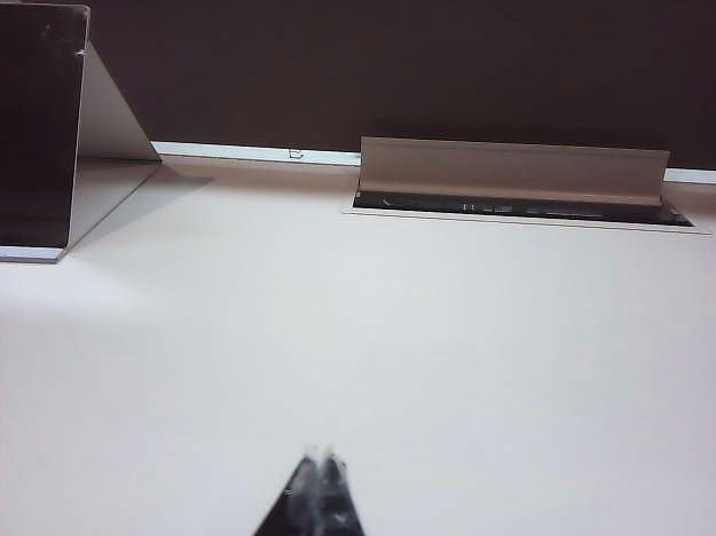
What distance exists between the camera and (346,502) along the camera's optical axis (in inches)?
10.13

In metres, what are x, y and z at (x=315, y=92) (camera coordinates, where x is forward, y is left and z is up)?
(0.640, 0.052, 0.216)

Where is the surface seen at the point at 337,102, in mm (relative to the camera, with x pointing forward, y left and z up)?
(644, 25, 204)

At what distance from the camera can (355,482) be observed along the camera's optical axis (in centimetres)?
26.8

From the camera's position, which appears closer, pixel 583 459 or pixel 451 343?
pixel 583 459

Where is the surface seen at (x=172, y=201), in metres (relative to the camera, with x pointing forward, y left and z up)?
(0.585, 0.207, 0.075)

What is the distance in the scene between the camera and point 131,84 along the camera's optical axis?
2.144 feet

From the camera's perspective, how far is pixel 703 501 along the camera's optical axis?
10.30 inches

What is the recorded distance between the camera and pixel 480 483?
26.8cm

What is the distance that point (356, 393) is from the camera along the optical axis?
325 millimetres

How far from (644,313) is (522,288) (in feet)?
0.306

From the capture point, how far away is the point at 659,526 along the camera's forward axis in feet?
0.818

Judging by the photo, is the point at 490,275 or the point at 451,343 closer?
the point at 451,343

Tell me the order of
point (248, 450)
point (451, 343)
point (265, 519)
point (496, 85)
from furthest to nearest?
1. point (496, 85)
2. point (451, 343)
3. point (248, 450)
4. point (265, 519)

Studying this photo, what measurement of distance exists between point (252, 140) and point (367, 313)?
1.224ft

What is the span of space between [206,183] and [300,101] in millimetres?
154

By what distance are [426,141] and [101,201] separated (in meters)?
0.376

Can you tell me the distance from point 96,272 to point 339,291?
8.13 inches

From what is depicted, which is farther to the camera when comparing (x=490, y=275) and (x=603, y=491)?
(x=490, y=275)

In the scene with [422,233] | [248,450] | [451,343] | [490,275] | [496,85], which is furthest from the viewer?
[496,85]

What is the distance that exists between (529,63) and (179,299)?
0.468 metres

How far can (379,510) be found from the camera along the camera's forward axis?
254 mm

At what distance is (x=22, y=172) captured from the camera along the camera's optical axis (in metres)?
0.475
